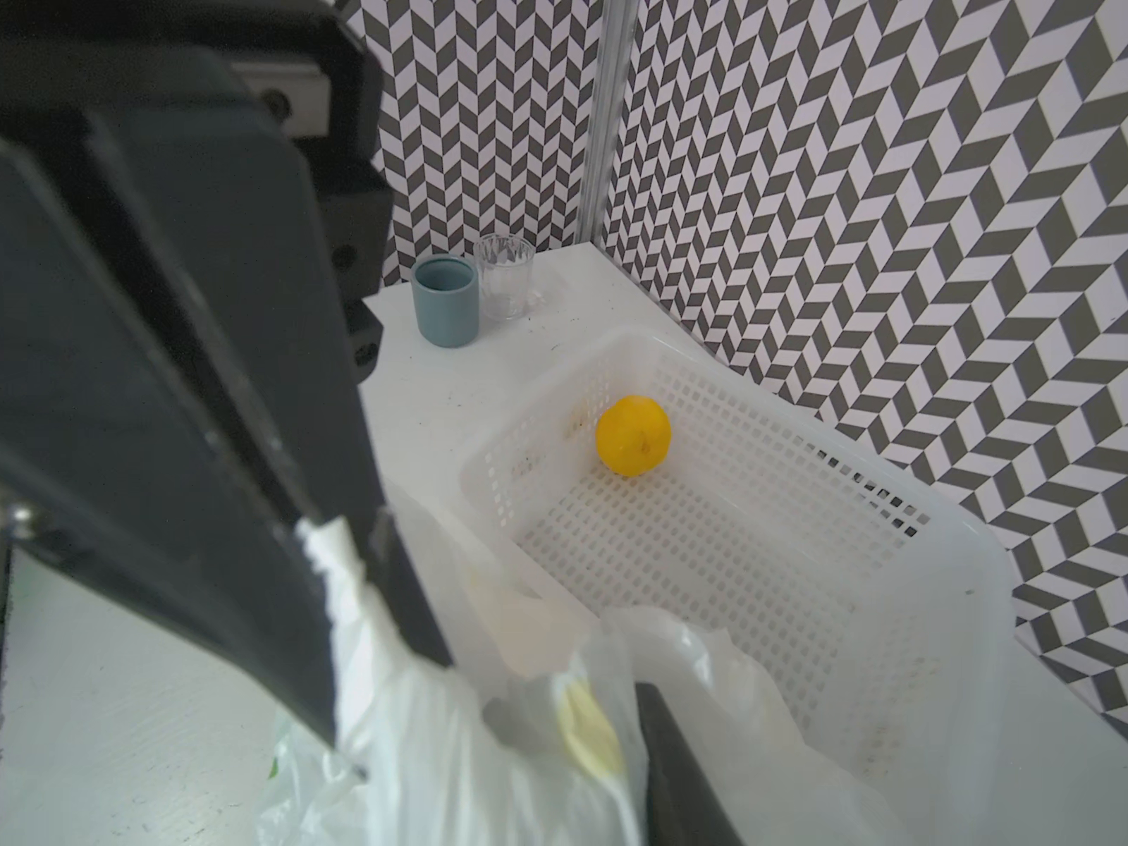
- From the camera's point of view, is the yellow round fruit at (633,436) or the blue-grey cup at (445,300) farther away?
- The blue-grey cup.
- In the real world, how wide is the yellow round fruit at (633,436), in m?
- 0.074 meters.
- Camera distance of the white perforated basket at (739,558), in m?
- 0.452 meters.
